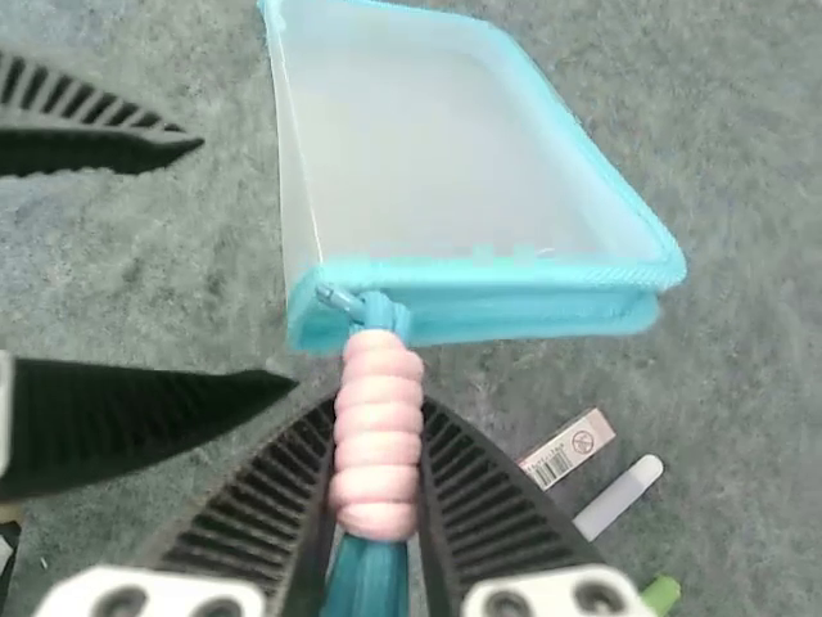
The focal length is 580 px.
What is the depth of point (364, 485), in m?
0.108
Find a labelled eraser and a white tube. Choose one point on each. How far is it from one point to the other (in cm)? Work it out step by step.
Labelled eraser: pixel (565, 450), depth ≈ 26.7 cm
White tube: pixel (619, 495), depth ≈ 27.4 cm
Offset across the image ≈ 3.5 cm
Depth offset = 27.4 − 26.7 = 0.7 cm
Distance = √(offset across the image² + depth offset²) = √(3.5² + 0.7²) = 3.6 cm
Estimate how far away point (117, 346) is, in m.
0.265
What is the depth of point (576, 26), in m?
0.327
